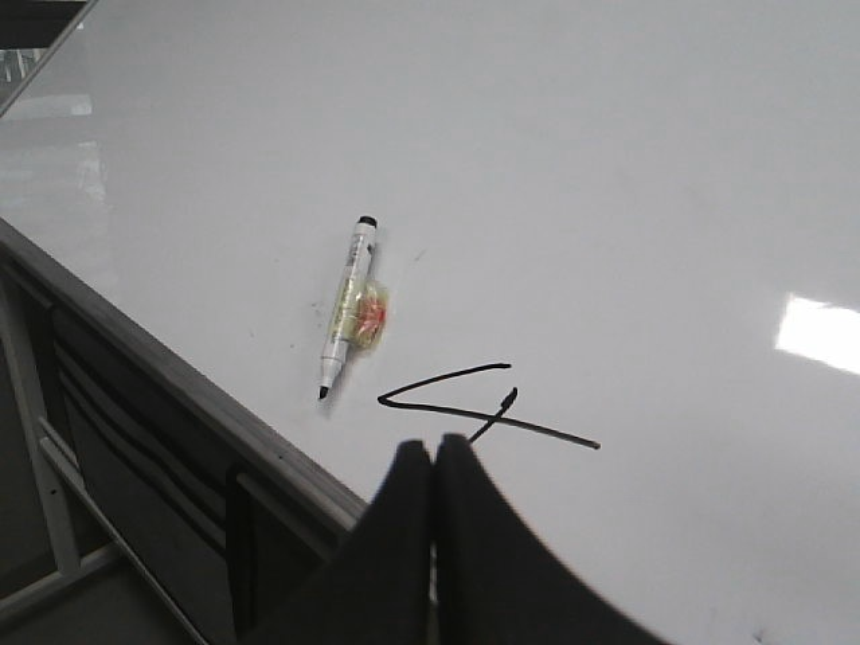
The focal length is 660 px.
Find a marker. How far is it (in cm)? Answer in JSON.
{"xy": [359, 255], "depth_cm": 45.3}
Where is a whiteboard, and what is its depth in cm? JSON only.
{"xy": [610, 188], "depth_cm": 41.2}
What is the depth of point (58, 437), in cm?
102.9
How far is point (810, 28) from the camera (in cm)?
40.2
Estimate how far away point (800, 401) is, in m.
0.318
